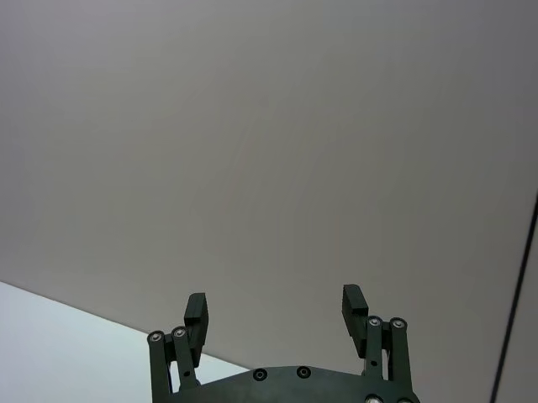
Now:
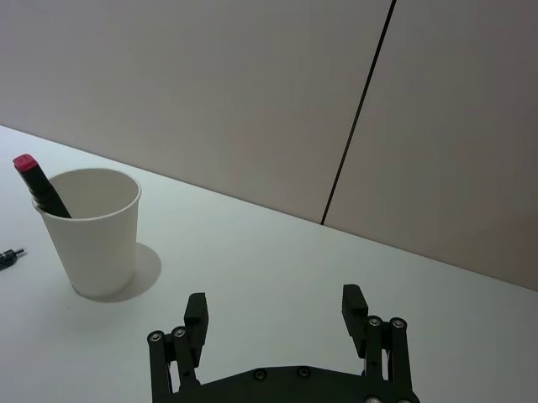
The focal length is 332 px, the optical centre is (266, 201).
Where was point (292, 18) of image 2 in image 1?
[412, 196]
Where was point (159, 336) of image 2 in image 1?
on the gripper
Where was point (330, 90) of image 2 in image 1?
[474, 273]
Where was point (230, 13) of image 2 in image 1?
[335, 197]
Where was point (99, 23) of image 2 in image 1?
[192, 213]
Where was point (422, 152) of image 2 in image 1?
out of view
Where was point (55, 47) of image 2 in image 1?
[147, 237]
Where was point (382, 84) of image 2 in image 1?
out of view
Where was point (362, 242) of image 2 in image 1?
out of view
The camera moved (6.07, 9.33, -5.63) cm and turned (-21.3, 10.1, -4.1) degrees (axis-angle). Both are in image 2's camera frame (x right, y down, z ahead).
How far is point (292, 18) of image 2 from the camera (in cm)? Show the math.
In image 1: (412, 196)
Lens distortion: small
Corrected for the turn = (412, 196) rotated by (21.3, -10.1, 4.1) degrees = (358, 79)
Parallax in x = 358 - 292 = 66 px
Pixels from centre = 358 - 266 = 92 px
Depth = (focal length * move right - pixels from centre * move ahead) / parallax = (332 * 6.07 - 92 * (-5.63)) / 66 = (2015.24 - (-517.96)) / 66 = 2533.2 / 66 = 38.4 cm
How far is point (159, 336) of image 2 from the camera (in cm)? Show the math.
In image 1: it moves with the camera, so can't triangulate
Estimated depth ~ 14.7 cm
